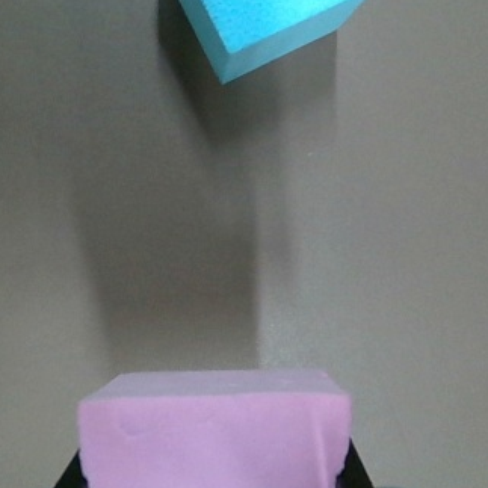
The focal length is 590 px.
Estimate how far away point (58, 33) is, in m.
0.249
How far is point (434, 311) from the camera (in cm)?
27.7
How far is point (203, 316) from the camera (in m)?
0.265
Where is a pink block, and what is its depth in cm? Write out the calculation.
Pixel: (213, 469)
Endpoints: (89, 485), (334, 485)
Size in pixels = 334 - 89 = 245 px
Physical size ~ 5.2 cm
Depth = focal length * physical size / size in pixels = 590 * 5.2 / 245 = 12.5 cm
